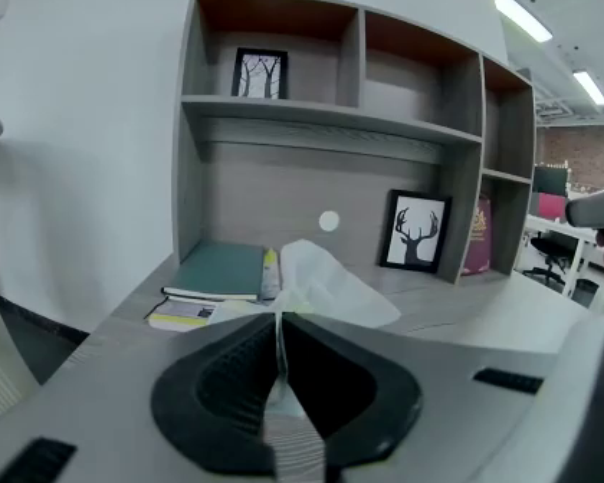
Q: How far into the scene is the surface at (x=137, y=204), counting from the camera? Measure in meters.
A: 0.428 meters
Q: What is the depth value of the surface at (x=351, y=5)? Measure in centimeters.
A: 25.1 centimeters
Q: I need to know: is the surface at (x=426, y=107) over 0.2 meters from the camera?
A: yep
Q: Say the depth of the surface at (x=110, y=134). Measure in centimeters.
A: 35.8 centimeters
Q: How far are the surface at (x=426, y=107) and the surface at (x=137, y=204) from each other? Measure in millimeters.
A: 769 millimeters
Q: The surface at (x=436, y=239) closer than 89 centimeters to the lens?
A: yep
